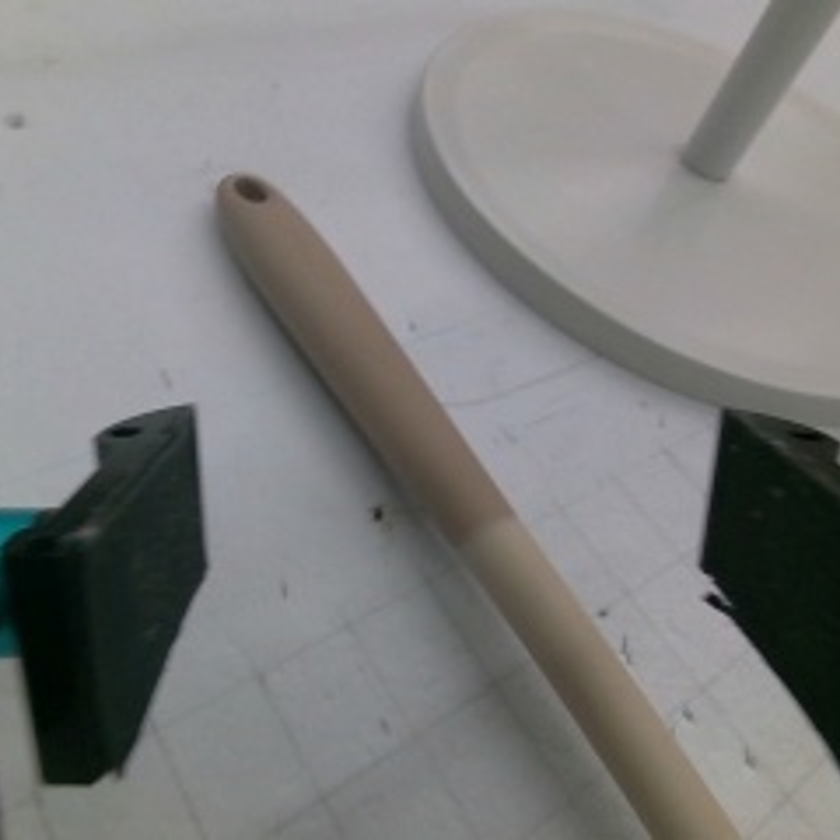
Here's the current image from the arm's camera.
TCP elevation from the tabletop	51 millimetres
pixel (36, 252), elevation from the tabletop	0 millimetres
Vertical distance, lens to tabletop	141 millimetres
